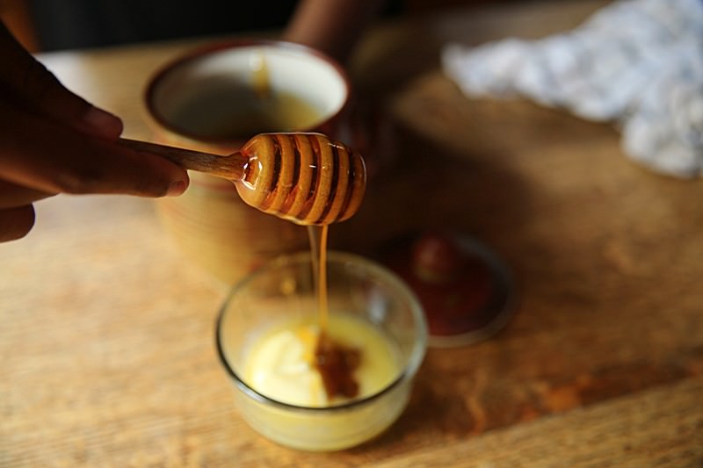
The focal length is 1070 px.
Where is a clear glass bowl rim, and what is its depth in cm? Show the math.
Pixel: (331, 257)
Endpoints: (215, 336), (426, 326)
Apparent span = √((426 - 215)² + (336 - 326)²) = 211 px
Physical span ≈ 9.3 cm
Distance = focal length · physical span / apparent span = 1070 · 9.3 / 211 = 47.2 cm
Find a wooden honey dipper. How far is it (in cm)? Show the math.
Pixel: (284, 175)
Endpoints: (120, 141), (365, 189)
Apparent span = √((365 - 120)² + (189 - 141)²) = 250 px
Physical span ≈ 9.3 cm
Distance = focal length · physical span / apparent span = 1070 · 9.3 / 250 = 39.8 cm
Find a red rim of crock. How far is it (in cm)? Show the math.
Pixel: (225, 47)
Endpoints: (144, 93), (346, 74)
Apparent span = √((346 - 144)² + (93 - 74)²) = 203 px
Physical span ≈ 9.5 cm
Distance = focal length · physical span / apparent span = 1070 · 9.5 / 203 = 50.1 cm
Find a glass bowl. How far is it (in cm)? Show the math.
Pixel: (346, 306)
Endpoints: (218, 350), (425, 342)
Apparent span = √((425 - 218)² + (350 - 342)²) = 207 px
Physical span ≈ 9.4 cm
Distance = focal length · physical span / apparent span = 1070 · 9.4 / 207 = 48.6 cm
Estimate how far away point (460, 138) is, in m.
0.62
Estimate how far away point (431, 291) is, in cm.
51.7
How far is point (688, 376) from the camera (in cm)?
47.9
